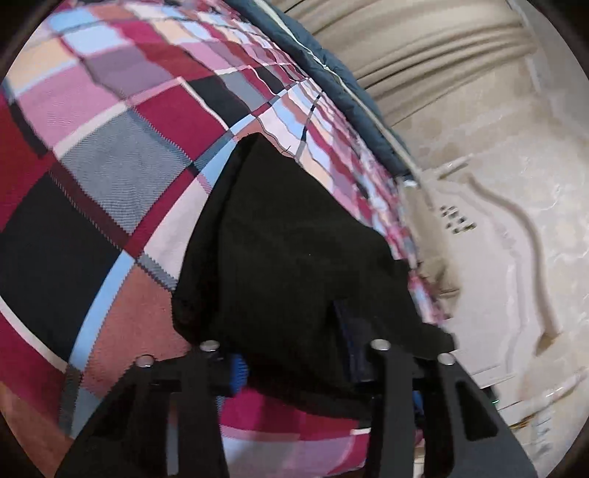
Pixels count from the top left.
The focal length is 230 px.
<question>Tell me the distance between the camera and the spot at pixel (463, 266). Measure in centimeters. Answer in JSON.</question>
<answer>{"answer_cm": 83.0}</answer>
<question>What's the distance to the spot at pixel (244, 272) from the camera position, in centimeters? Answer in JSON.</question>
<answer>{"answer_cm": 10.3}</answer>
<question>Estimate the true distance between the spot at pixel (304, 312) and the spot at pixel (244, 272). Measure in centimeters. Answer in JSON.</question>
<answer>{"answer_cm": 3.6}</answer>
